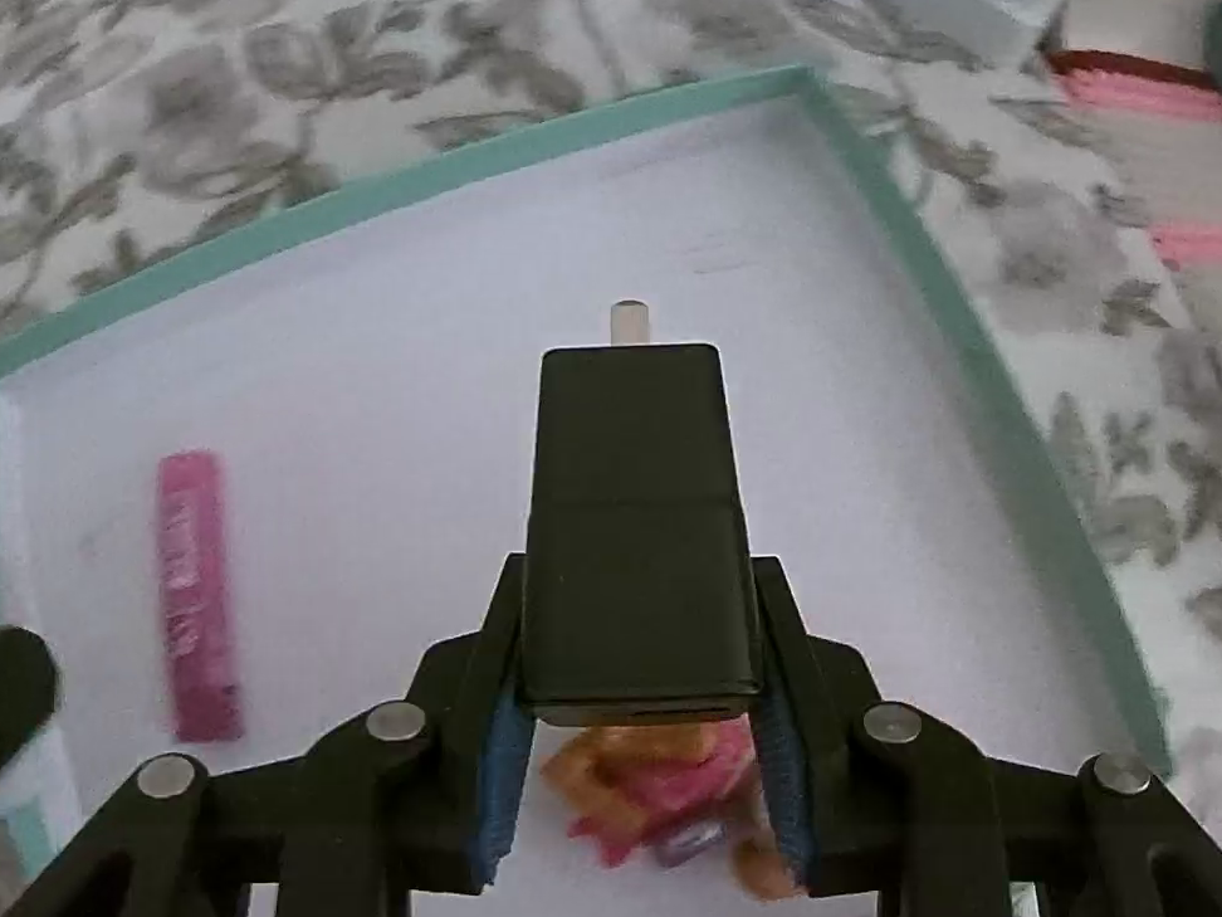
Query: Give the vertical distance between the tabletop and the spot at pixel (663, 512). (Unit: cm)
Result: It's 10.1 centimetres up.
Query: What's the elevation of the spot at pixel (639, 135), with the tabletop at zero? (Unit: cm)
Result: Its height is 1.7 centimetres.
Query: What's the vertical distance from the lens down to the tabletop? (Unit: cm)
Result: It's 19.6 centimetres up.
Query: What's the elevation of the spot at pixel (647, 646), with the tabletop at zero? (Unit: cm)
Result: Its height is 10.4 centimetres.
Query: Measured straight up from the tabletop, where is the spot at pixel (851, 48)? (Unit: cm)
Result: It's 0.0 centimetres up.
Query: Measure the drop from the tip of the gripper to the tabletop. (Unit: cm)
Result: The tips are 6.3 centimetres up.
